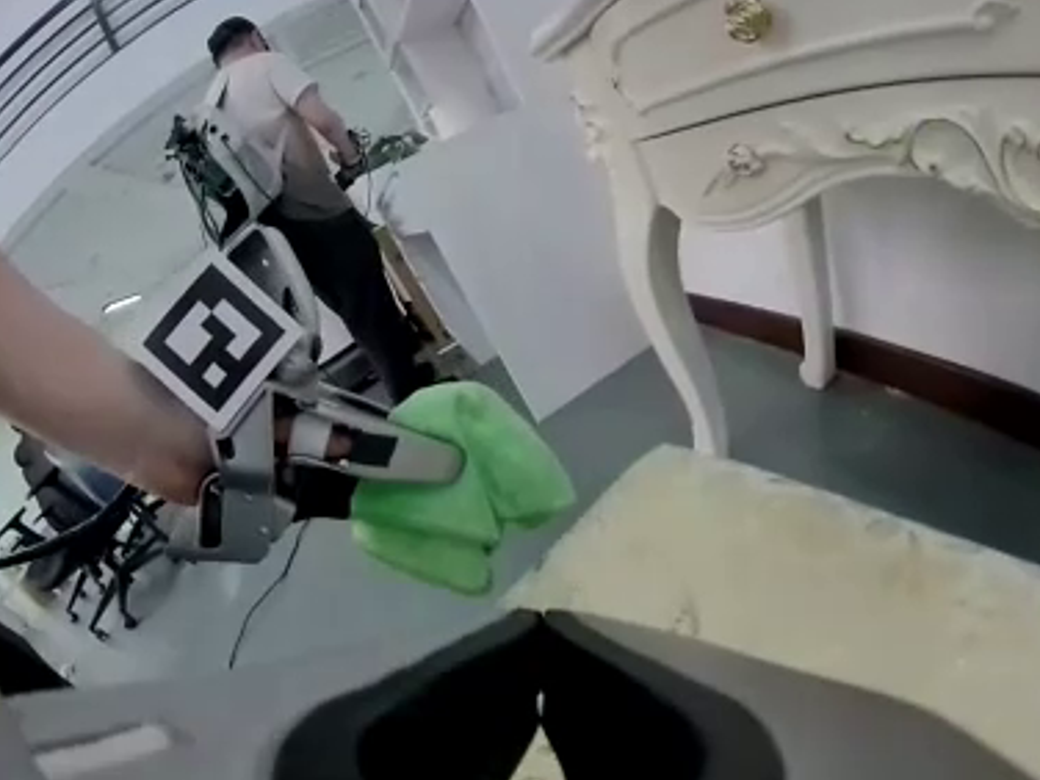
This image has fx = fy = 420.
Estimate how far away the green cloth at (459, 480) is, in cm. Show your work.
Actual size ≈ 13.6 cm
Endpoints: (383, 560), (521, 417)
Apparent size = sqrt((521 - 383)^2 + (560 - 417)^2) = 199 px
Depth = focal length * actual size / apparent size = 420 * 13.6 / 199 = 28.7 cm
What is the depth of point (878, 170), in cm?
21.2
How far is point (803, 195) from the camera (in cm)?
27.0
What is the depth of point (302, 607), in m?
0.975
